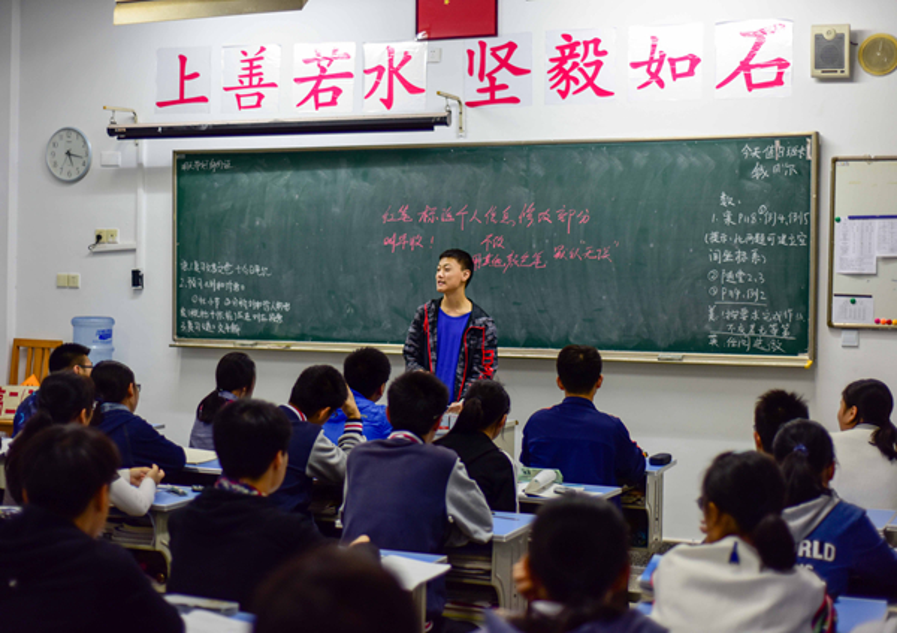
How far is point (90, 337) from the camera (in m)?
5.30
